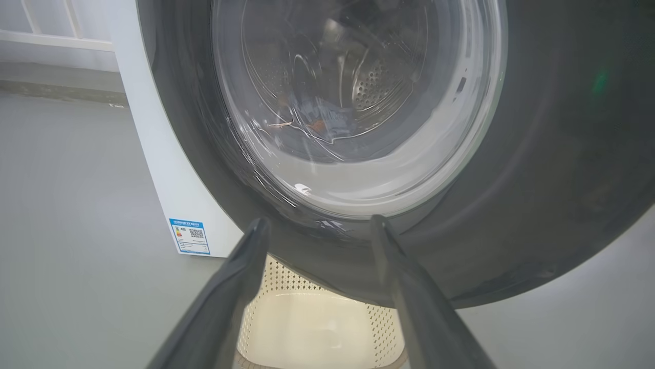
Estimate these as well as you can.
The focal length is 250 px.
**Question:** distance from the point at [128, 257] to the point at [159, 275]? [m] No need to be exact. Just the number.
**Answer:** 0.09

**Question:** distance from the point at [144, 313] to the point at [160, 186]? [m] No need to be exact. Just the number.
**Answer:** 0.25

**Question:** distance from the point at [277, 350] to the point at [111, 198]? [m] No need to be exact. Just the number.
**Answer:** 0.61

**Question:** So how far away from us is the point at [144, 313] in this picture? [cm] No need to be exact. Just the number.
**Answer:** 46

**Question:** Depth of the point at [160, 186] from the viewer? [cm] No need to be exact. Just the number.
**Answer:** 43

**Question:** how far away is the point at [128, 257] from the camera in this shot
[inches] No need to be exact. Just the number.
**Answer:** 21

